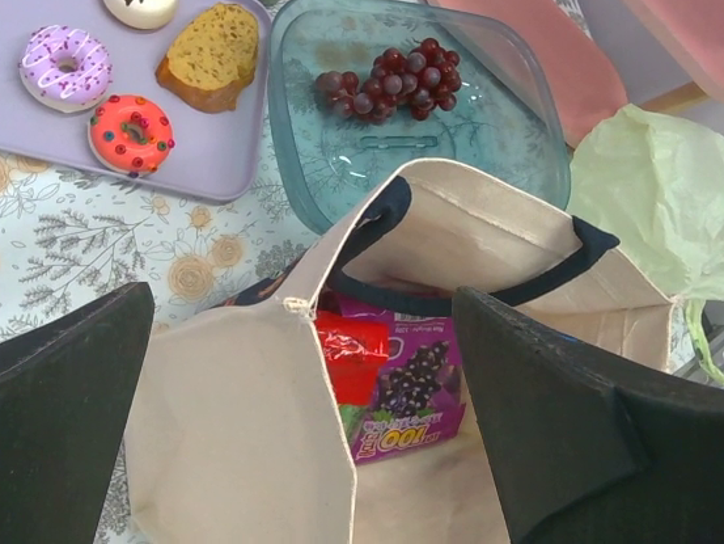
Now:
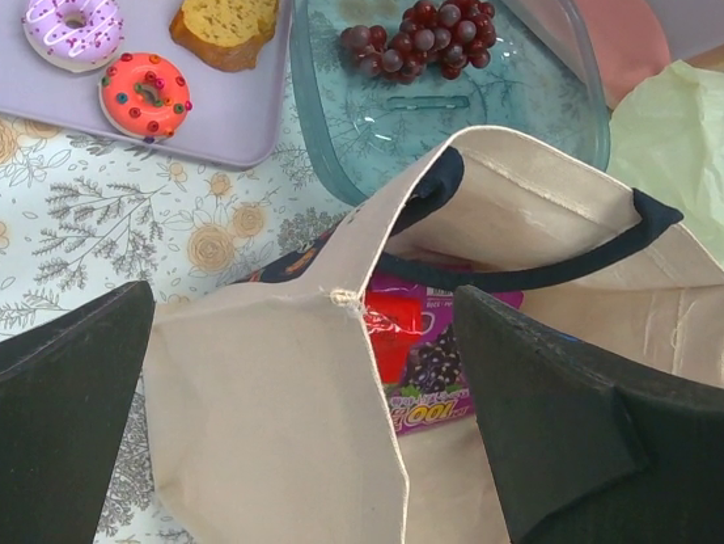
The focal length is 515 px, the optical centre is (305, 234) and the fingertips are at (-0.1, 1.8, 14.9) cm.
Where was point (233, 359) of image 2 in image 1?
[205, 374]
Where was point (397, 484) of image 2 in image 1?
[346, 479]
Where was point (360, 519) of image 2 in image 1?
[316, 517]
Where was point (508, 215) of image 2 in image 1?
[462, 241]
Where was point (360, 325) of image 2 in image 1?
[311, 330]
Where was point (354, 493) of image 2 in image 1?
[311, 492]
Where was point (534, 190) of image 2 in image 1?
[483, 218]
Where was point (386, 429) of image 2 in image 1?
[337, 428]
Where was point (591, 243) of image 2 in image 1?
[540, 267]
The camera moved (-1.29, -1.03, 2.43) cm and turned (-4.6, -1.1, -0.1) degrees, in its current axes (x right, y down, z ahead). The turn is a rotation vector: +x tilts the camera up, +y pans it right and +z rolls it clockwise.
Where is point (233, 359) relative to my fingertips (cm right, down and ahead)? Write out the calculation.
In image 1: (205, 374)
Lens distortion: small
With the camera's turn undone = (205, 374) rotated by (4.6, 1.1, 0.1) degrees = (217, 330)
Parallax in y = 330 - 359 = -29 px
Pixels from centre = 330 - 234 = 96 px
Depth = (focal length * move down - pixels from centre * move ahead) / parallax = (515 * (-1.03) - 96 * 2.43) / (-29) = (-530.45 - 233.28) / (-29) = -763.73 / (-29) = 26.3 cm
Right of the camera = (x - centre x) * depth / focal length = (233 - 305) * 26.3 / 515 = -3.7 cm
Down from the camera = (y - centre y) * depth / focal length = (359 - 234) * 26.3 / 515 = 6.4 cm
Offset = (right, down, depth) - fingertips = (-3.7, 6.4, 26.3) - (-0.1, 1.8, 14.9) = (-3.6, 4.6, 11.4) cm
Between the fingers? no
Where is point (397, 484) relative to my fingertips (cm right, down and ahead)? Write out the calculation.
In image 1: (346, 479)
Lens distortion: small
With the camera's turn undone = (346, 479) rotated by (4.6, 1.1, 0.1) degrees = (354, 430)
Parallax in y = 430 - 484 = -54 px
Pixels from centre = 430 - 234 = 196 px
Depth = (focal length * move down - pixels from centre * move ahead) / parallax = (515 * (-1.03) - 196 * 2.43) / (-54) = (-530.45 - 476.28) / (-54) = -1006.73 / (-54) = 18.6 cm
Right of the camera = (x - centre x) * depth / focal length = (397 - 305) * 18.6 / 515 = 3.3 cm
Down from the camera = (y - centre y) * depth / focal length = (484 - 234) * 18.6 / 515 = 9.0 cm
Offset = (right, down, depth) - fingertips = (3.3, 9.0, 18.6) - (-0.1, 1.8, 14.9) = (3.4, 7.2, 3.7) cm
Between the fingers? no
